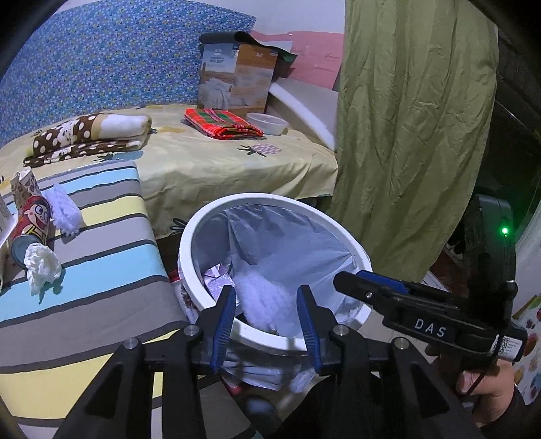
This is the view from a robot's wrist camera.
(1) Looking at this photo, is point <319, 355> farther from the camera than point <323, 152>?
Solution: no
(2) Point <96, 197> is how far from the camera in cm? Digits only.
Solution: 22.1
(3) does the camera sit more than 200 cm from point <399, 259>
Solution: no
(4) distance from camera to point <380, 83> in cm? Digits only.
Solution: 63.6
